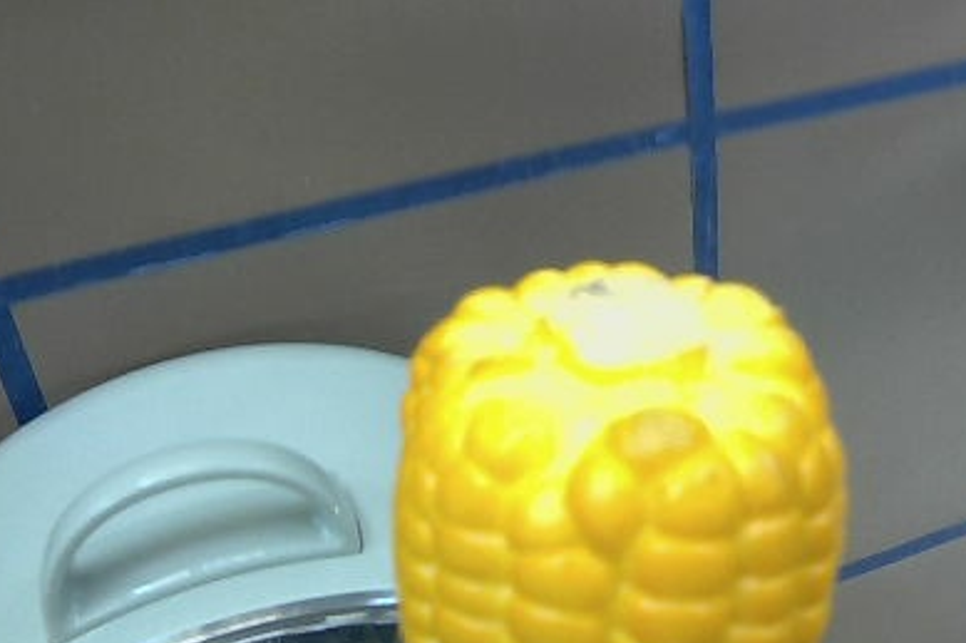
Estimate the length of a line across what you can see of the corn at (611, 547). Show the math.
Real size ≈ 4.4 cm
Endpoints: (396, 547), (840, 547)
Apparent size = 840 − 396 = 444 px
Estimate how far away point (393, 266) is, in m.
0.385
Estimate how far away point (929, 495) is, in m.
0.519
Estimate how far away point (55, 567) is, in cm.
28.9
